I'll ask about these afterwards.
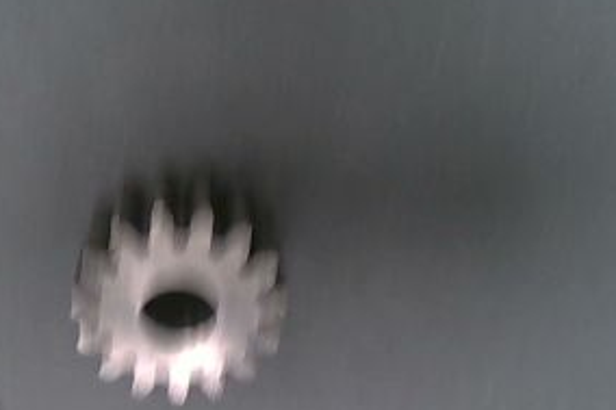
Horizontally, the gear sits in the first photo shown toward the left.
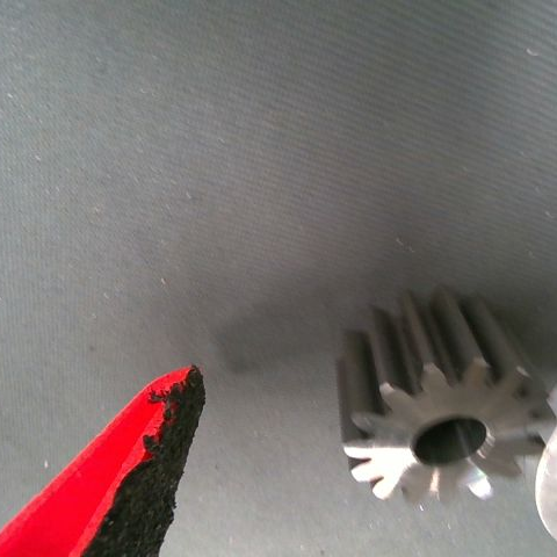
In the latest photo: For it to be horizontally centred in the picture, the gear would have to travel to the left.
